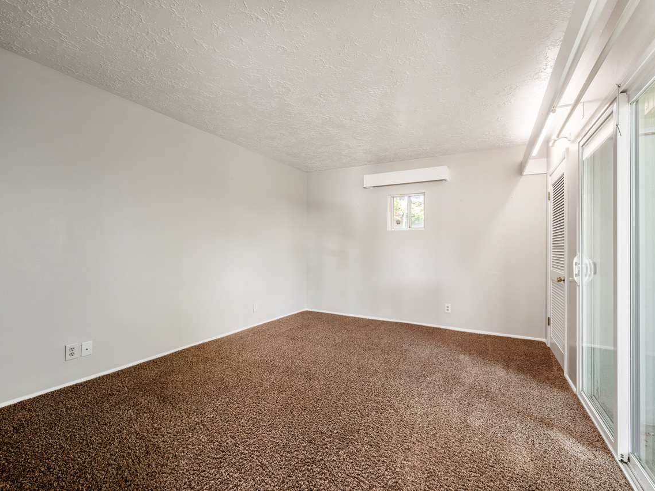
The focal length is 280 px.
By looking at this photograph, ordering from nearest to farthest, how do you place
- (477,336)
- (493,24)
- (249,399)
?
(493,24)
(249,399)
(477,336)

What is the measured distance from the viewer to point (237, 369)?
2.64 meters

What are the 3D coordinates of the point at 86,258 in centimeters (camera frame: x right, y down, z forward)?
(-201, 11, 247)

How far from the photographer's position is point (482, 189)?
3740 millimetres

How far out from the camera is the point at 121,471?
142 cm

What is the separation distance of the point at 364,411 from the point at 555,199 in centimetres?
283

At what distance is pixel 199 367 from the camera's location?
2.68 meters

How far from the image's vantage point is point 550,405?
1.93 meters

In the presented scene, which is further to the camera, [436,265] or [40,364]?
[436,265]

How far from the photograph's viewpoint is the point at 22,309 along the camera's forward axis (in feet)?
7.04

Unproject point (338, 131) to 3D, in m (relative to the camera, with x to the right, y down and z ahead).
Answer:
(0.14, -1.34, 3.30)

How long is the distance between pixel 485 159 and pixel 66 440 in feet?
15.6

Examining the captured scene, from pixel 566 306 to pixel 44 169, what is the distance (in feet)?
14.2

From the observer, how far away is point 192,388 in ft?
7.49

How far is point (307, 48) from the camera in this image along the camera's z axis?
1918mm

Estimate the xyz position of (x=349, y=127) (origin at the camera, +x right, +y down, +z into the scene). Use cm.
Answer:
(25, -134, 320)

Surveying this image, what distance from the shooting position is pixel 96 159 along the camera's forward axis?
2529mm

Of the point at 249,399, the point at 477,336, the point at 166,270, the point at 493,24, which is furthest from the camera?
the point at 477,336

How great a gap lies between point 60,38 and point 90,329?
7.08 feet

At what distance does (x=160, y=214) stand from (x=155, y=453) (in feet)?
7.17

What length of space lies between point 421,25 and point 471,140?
7.04ft

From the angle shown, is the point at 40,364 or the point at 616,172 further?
the point at 40,364
